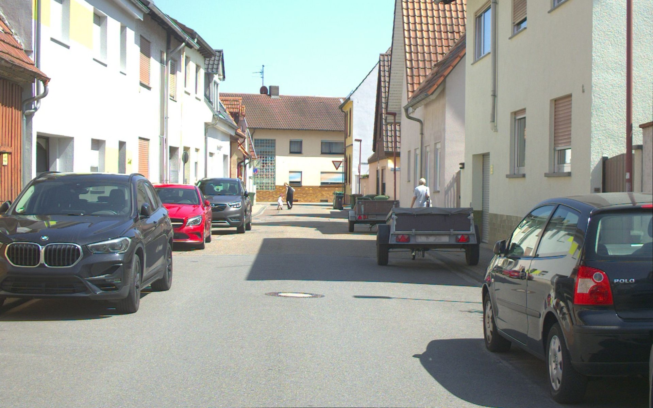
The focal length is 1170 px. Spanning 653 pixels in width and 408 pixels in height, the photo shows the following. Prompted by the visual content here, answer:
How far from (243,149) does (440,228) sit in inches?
1604

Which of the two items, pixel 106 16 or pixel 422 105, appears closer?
pixel 106 16

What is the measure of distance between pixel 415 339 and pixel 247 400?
3.71 metres

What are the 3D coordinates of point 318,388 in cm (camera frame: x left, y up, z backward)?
(4, -139, -865)

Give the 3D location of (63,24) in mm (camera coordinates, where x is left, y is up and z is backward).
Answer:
(5177, 3470, -23160)

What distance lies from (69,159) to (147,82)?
8.16 metres

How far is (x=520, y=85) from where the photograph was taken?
23.8 metres

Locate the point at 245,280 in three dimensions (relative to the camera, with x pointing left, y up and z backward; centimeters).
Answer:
(121, -122, -1773)

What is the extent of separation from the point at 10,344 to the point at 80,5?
14.1 metres

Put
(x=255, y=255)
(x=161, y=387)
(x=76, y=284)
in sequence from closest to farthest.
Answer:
(x=161, y=387) → (x=76, y=284) → (x=255, y=255)

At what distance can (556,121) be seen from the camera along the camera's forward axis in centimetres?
2039

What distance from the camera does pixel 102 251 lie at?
12.8m

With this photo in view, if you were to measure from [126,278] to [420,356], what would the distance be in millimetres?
3929

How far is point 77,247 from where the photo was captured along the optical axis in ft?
41.0

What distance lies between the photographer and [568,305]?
786cm

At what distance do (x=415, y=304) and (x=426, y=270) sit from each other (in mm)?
5663

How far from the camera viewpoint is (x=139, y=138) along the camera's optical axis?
30.2 metres

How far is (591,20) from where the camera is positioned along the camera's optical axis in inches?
709

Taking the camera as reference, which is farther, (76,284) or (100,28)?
(100,28)

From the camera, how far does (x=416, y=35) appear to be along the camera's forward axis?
132 ft

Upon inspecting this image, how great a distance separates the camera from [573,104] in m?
19.4

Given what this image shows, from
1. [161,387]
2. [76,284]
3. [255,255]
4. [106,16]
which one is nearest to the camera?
[161,387]

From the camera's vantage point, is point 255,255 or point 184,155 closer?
point 255,255
